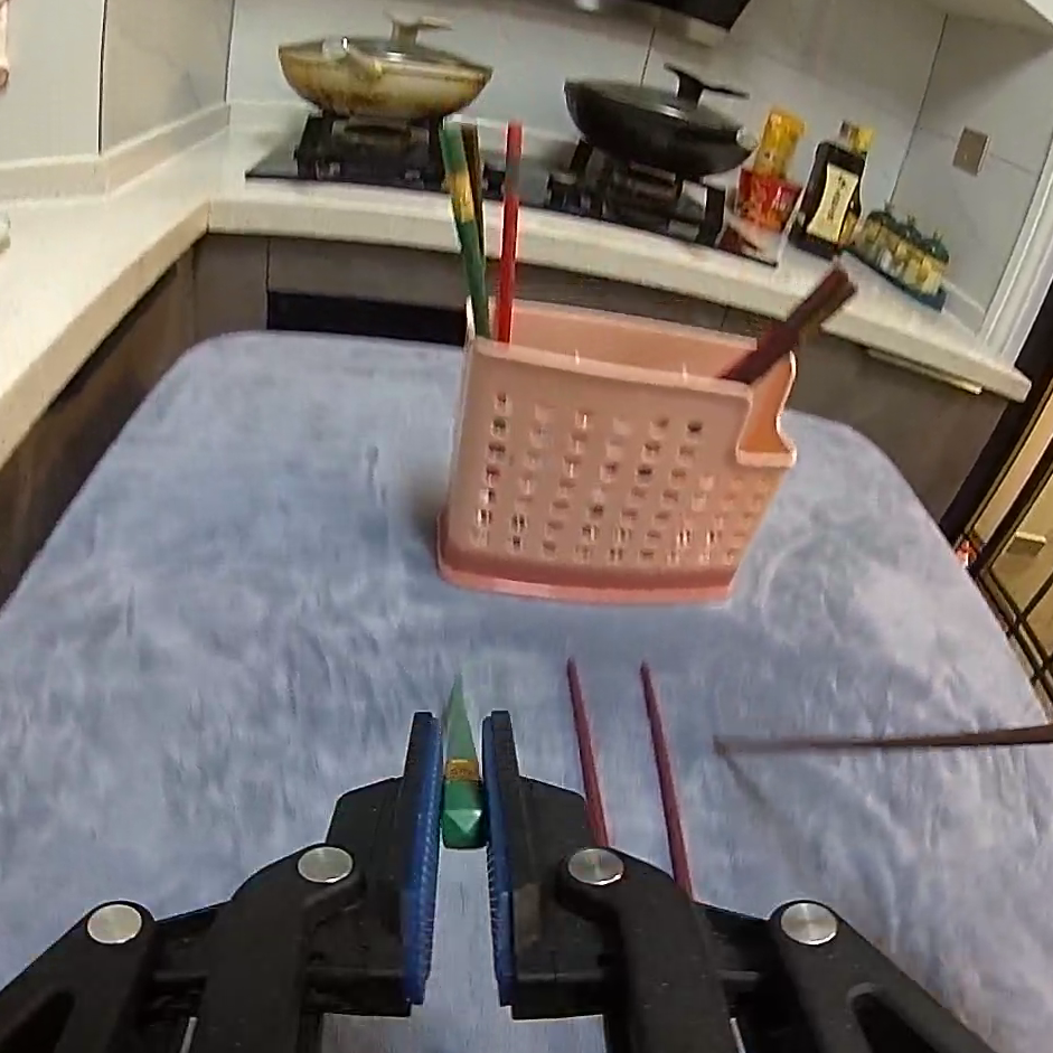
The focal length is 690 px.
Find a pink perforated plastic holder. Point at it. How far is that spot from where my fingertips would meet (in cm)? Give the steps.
Where the fingertips would meet: at (459, 731), depth ≈ 13.1 cm
Pink perforated plastic holder: at (600, 487), depth ≈ 34.4 cm
Forward = object depth − fingertip depth = 34.4 − 13.1 = 21.3 cm
Right of the fingertips ≈ 7.1 cm
Down from the fingertips ≈ -6.7 cm
Straight-line distance = √(forward² + right² + down²) = √(21.3² + 7.1² + (-6.7)²) = 23.4 cm
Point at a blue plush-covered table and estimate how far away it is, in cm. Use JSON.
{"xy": [191, 632], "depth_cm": 33.5}
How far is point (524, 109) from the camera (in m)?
1.131
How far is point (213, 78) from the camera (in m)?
0.968
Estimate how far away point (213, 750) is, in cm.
28.8
